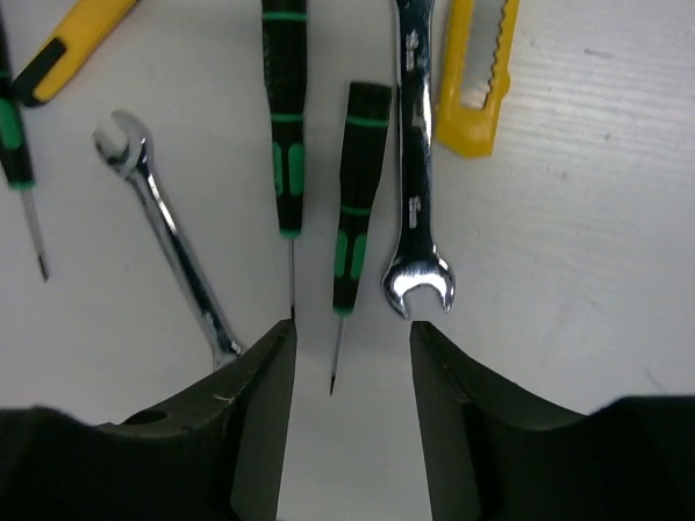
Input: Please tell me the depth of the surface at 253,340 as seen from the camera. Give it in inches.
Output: ~9.1 inches
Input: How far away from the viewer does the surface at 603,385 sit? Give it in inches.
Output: ~8.0 inches
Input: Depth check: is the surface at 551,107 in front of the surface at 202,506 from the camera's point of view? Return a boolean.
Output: false
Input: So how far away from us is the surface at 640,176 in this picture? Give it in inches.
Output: ~6.8 inches
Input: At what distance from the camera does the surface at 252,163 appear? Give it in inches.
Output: ~7.8 inches
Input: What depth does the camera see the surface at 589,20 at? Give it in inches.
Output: ~6.2 inches
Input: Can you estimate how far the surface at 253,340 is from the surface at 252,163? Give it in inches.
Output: ~3.5 inches
